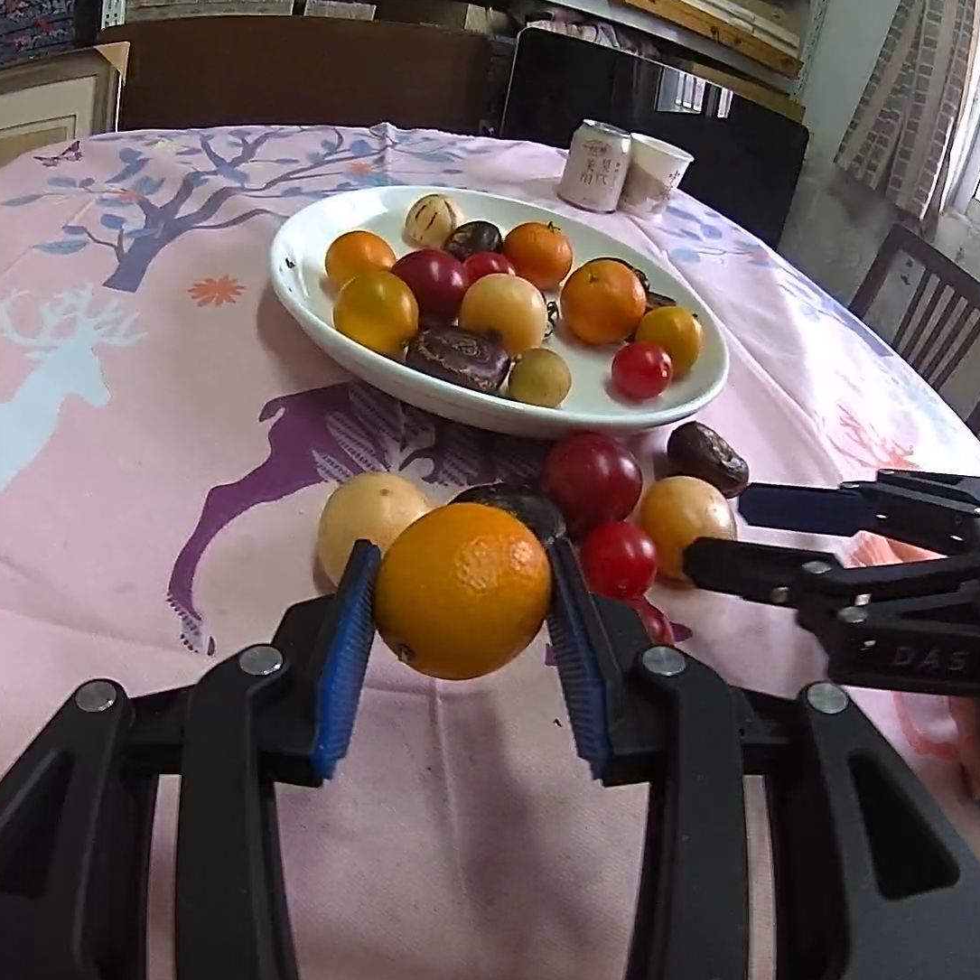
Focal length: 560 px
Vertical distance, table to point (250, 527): 0.0 cm
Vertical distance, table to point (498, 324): 3.1 cm
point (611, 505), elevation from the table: 2.0 cm
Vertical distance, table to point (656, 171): 5.4 cm
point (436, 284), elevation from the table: 3.5 cm
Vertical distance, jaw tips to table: 4.7 cm
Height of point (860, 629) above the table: 7.1 cm
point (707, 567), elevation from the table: 2.9 cm
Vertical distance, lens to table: 15.7 cm
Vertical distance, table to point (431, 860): 0.0 cm
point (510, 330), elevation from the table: 3.0 cm
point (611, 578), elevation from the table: 1.8 cm
